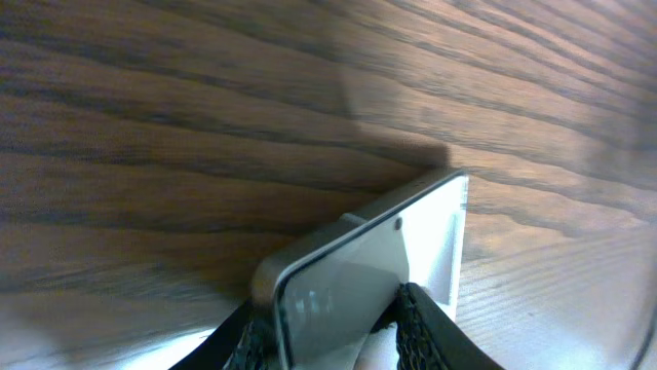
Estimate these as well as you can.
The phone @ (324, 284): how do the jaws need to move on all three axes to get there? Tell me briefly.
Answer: 0.0 centimeters left, 2.0 centimeters up and 1.4 centimeters back, relative to the hand.
